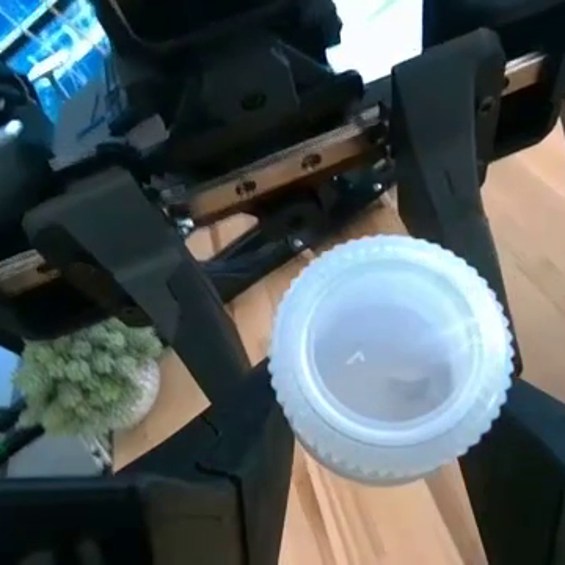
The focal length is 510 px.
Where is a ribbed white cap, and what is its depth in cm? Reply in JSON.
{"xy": [394, 350], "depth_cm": 7.5}
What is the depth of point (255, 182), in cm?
14.0
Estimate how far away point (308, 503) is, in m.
0.41
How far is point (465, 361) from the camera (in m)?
0.07
